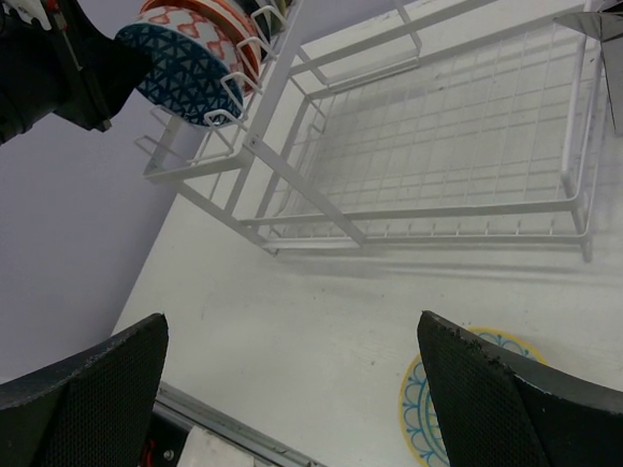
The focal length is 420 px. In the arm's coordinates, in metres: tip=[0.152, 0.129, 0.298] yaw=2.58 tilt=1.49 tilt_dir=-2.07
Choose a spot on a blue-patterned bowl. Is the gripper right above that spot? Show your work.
Blue-patterned bowl: pixel (415, 405)
Where the gripper would land: (515, 441)
Error right in the image ~ -0.061 m
Error up in the image ~ 0.030 m
Image right, in the arm's axes = (cos(yaw), sin(yaw)) = (cos(2.58), sin(2.58)) = (-0.846, 0.533)
Image up, in the arm's axes = (-sin(yaw), cos(yaw)) = (-0.533, -0.846)
Move = error right * image right + error up * image up = -0.061 * (-0.846, 0.533) + 0.030 * (-0.533, -0.846) = (0.036, -0.058) m
Target = tip + move = (0.152, 0.129) + (0.036, -0.058) = (0.188, 0.071) m
Distance to move = sqrt(0.036**2 + (-0.058)**2) = 0.068 m
Lined up (within 0.02 m)? 0.068 >= 0.02, so no
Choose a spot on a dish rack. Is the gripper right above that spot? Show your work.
Dish rack: pixel (467, 142)
Where the gripper would land: (515, 441)
Error right in the image ~ 0.037 m, after correcting for the viewing angle (in raw pixels, the point is left of the landing spot)
Error up in the image ~ 0.327 m
Image right, in the arm's axes = (cos(yaw), sin(yaw)) = (cos(2.58), sin(2.58)) = (-0.846, 0.533)
Image up, in the arm's axes = (-sin(yaw), cos(yaw)) = (-0.533, -0.846)
Move = error right * image right + error up * image up = 0.037 * (-0.846, 0.533) + 0.327 * (-0.533, -0.846) = (-0.206, -0.257) m
Target = tip + move = (0.152, 0.129) + (-0.206, -0.257) = (-0.054, -0.128) m
Distance to move = sqrt((-0.206)**2 + (-0.257)**2) = 0.329 m
Lined up (within 0.02 m)? 0.329 >= 0.02, so no
